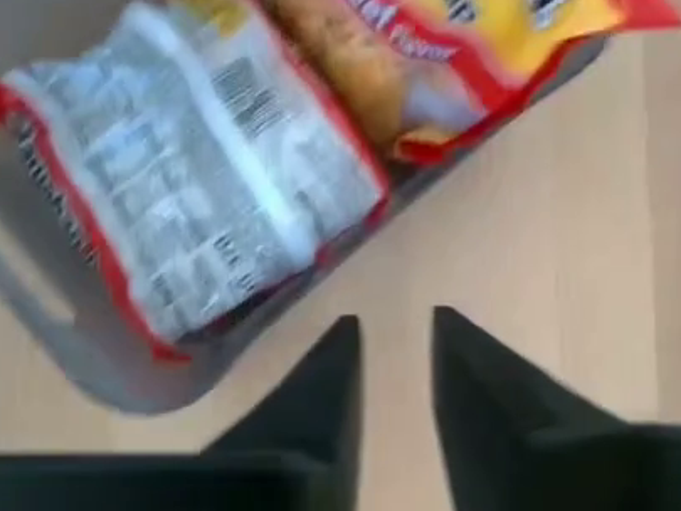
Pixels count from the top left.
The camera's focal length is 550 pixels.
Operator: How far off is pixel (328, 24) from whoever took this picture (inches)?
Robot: 7.8
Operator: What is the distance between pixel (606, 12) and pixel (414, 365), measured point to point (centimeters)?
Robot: 14.1
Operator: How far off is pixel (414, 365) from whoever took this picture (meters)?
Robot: 0.225
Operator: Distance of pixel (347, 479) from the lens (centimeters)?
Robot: 7.1
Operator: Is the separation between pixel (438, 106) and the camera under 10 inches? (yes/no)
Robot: yes
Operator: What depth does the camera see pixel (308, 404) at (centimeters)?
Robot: 7.0
